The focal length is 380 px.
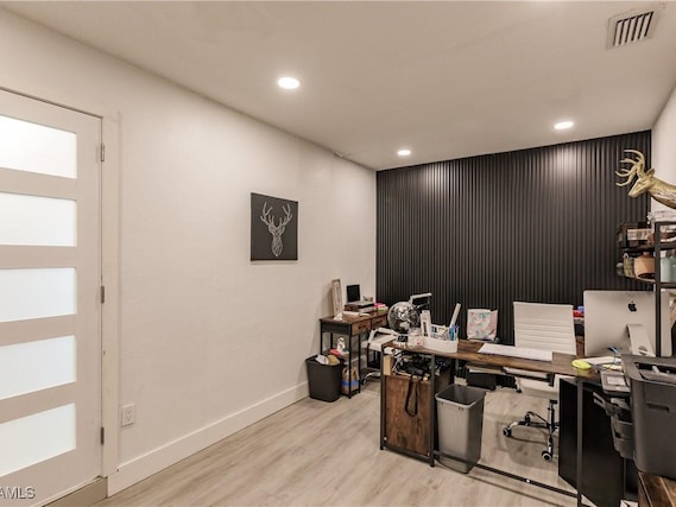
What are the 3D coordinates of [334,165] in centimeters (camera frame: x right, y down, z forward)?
(-4, -102, 442)

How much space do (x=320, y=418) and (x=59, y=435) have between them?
198cm

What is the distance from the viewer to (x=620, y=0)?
5.97 feet

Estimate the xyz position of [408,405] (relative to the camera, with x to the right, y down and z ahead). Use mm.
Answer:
(504, 1094, 2754)

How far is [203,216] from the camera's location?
290 centimetres

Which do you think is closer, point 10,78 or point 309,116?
point 10,78

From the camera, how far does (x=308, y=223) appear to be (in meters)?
4.00

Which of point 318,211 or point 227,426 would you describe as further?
point 318,211

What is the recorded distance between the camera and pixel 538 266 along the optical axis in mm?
4160

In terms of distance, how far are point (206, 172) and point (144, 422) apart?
180cm

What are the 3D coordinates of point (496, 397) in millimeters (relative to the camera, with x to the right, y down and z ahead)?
(1628, 1481, 3957)

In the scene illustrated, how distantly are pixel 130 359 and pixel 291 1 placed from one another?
2.24m

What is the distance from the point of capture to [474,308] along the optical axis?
4515 millimetres

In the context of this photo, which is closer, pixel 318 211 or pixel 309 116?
pixel 309 116

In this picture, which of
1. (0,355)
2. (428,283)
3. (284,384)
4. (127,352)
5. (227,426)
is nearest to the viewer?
(0,355)

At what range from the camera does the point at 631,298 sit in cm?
254

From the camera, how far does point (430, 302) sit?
15.8 feet

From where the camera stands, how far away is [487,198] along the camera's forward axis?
4.46m

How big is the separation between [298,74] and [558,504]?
3079 mm

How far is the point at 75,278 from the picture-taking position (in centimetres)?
215

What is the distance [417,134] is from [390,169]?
4.64 feet

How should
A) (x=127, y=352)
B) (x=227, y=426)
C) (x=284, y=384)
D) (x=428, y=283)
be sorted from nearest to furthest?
(x=127, y=352), (x=227, y=426), (x=284, y=384), (x=428, y=283)

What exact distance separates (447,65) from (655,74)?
1.38 metres
